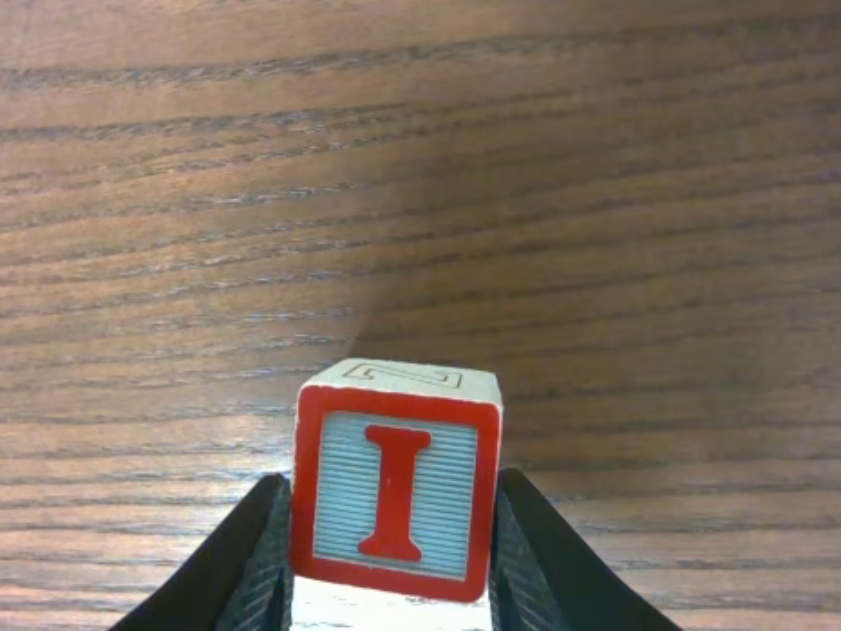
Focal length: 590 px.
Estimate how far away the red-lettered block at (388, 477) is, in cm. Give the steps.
Real size ≈ 2.8 cm
Opposite edges: (296, 469), (494, 487)
Apparent size = √((494 − 296)² + (487 − 469)²) = 199 px
Distance = focal length × real size / apparent size = 590 × 2.8 / 199 = 8.3 cm
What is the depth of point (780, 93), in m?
0.102
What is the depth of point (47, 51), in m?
0.125
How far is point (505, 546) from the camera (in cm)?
7.4
